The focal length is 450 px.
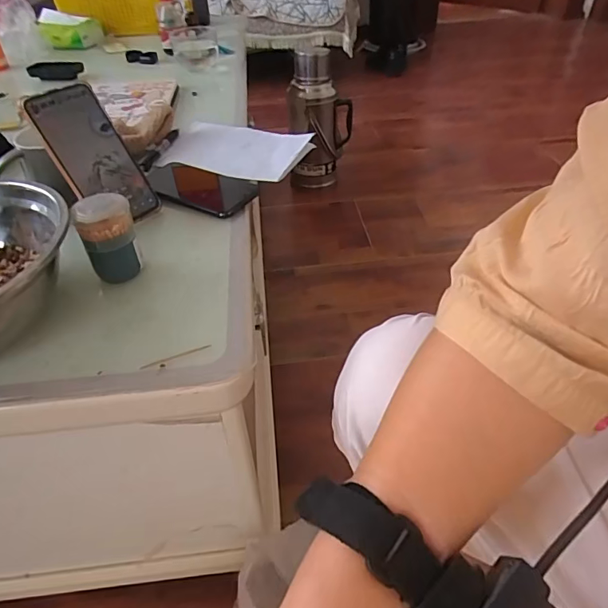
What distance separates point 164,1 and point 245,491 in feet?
3.311

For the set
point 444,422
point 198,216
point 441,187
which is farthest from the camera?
point 441,187

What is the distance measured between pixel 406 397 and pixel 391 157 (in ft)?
4.678

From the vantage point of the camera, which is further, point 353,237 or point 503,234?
point 353,237

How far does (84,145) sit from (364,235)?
2.872 feet

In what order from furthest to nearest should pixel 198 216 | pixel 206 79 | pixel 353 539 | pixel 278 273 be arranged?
1. pixel 278 273
2. pixel 206 79
3. pixel 198 216
4. pixel 353 539

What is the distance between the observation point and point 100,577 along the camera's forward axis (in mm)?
580

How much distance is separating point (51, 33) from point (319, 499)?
1.359 metres

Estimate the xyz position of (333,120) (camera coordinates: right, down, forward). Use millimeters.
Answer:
(86, -532, 1263)

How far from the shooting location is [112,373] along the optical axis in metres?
0.348

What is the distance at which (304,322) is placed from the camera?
101.7 cm

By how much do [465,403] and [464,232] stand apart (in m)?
1.094

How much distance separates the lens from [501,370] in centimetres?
23.9

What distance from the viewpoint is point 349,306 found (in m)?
1.057

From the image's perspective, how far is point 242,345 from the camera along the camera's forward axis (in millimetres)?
364

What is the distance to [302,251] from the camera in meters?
1.180

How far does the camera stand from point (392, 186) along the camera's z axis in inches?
56.07

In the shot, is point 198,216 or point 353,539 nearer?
point 353,539

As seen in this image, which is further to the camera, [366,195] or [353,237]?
[366,195]

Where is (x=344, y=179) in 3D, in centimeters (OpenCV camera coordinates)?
(13.3, -41.5, 146.2)

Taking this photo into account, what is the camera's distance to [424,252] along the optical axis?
3.861ft

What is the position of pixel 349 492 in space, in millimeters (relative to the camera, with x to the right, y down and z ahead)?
(22, 90, 230)

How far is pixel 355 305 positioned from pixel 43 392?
2.576 feet
